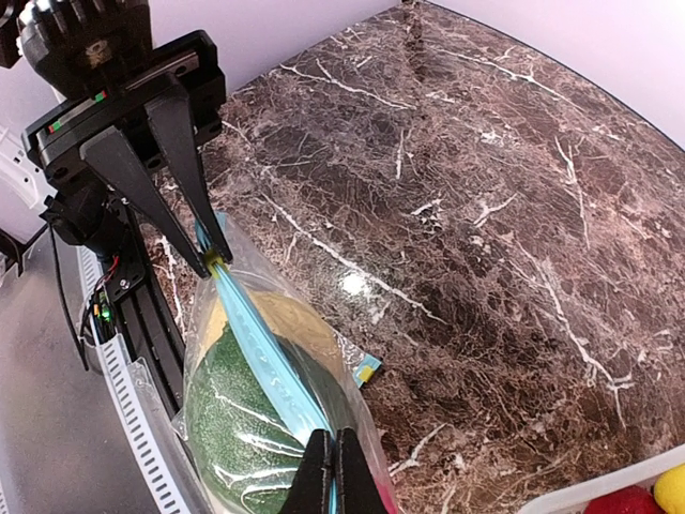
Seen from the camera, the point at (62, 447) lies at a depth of 36 centimetres.
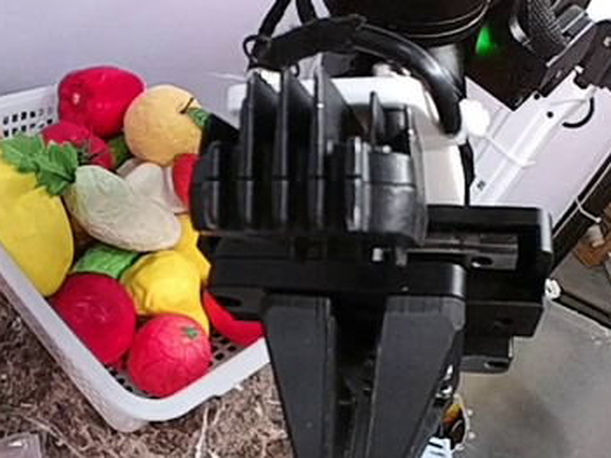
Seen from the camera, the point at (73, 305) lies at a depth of 41 centimetres.
